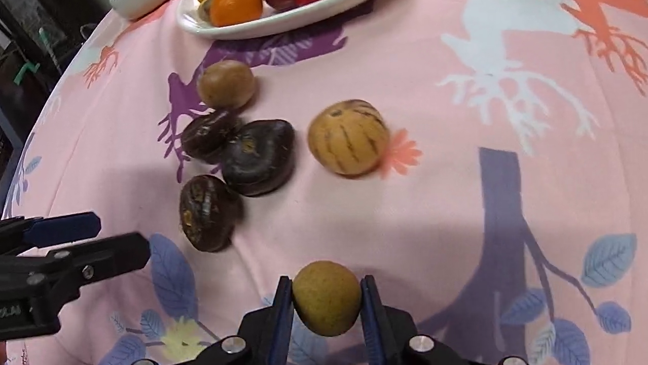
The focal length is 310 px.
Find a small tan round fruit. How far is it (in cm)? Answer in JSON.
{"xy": [326, 304], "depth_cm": 10.7}
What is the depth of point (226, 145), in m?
0.180
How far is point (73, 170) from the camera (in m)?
0.258
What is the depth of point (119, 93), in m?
0.281
